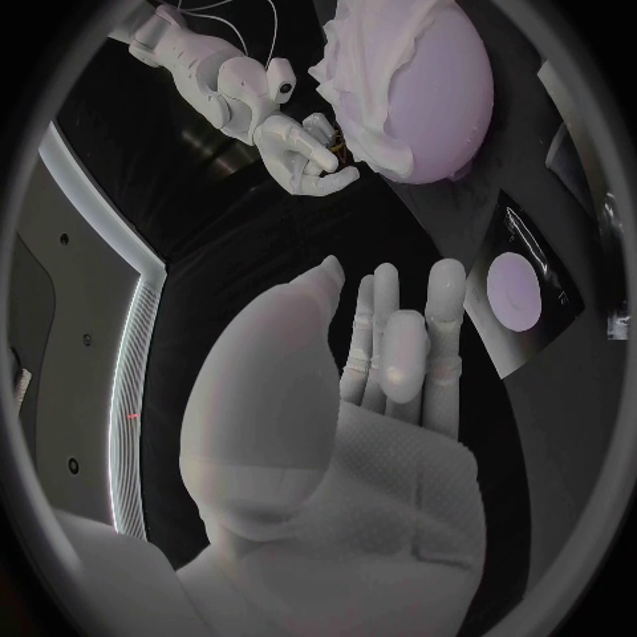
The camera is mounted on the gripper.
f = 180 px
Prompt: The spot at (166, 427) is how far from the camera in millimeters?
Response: Close to 754 mm.

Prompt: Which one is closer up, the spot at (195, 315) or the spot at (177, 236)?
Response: Closer: the spot at (195, 315)

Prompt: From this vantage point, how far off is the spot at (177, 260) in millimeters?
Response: Maybe 1296 mm.

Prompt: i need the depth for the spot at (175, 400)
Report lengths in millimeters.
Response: Its depth is about 789 mm.

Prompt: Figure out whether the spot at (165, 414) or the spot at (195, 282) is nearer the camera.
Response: It looks like the spot at (165, 414) is nearer.

